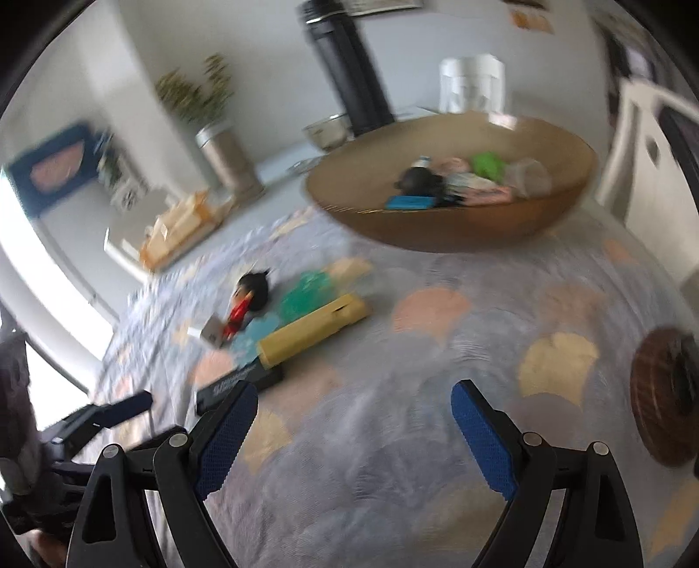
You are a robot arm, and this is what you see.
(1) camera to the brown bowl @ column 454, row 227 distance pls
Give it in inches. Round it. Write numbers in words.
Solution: Five inches
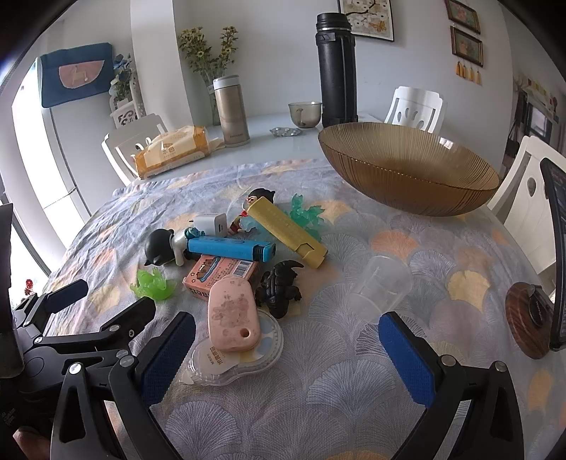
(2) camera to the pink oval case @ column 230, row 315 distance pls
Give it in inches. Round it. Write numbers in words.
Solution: Five inches
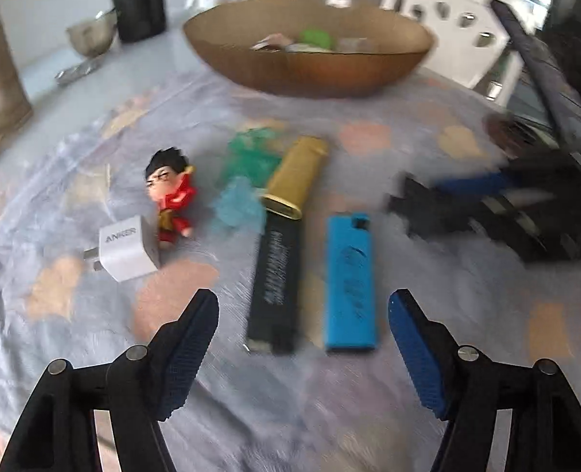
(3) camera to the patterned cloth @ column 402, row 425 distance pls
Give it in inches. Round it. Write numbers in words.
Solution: Four inches
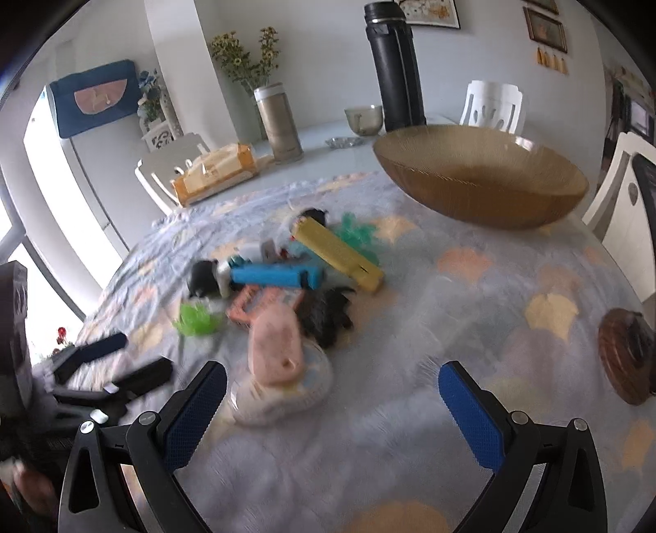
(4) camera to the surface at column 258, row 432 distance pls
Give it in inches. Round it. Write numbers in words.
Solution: Five inches
